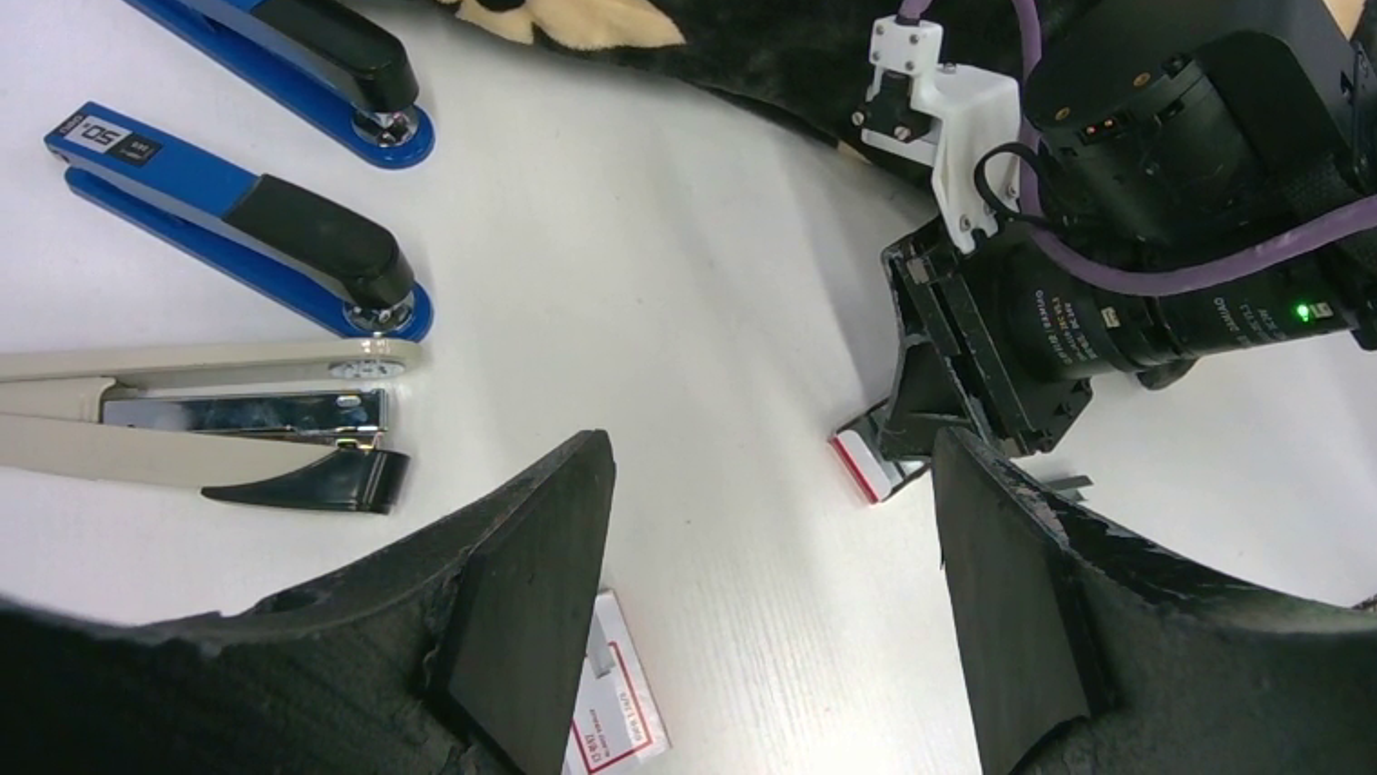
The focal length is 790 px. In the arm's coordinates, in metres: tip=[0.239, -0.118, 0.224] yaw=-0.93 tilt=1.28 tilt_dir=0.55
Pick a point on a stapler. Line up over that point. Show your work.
Stapler: at (291, 40)
Spot straight below the gripper: (630, 564)
Gap right in the image ≈ -0.161 m
Gap up in the image ≈ 0.200 m
Image right, in the arm's axes = (cos(yaw), sin(yaw)) = (cos(-0.93), sin(-0.93)) = (0.598, -0.802)
Image up, in the arm's axes = (-sin(yaw), cos(yaw)) = (0.802, 0.598)
Move = gap right × image right + gap up × image up = -0.161 × (0.598, -0.802) + 0.200 × (0.802, 0.598) = (0.064, 0.249) m
Goal = tip + move = (0.239, -0.118) + (0.064, 0.249) = (0.303, 0.131) m
Distance to move = √(0.064² + 0.249²) = 0.257 m
Lined up to begin with (within 0.02 m)? 0.257 ≥ 0.02, so no
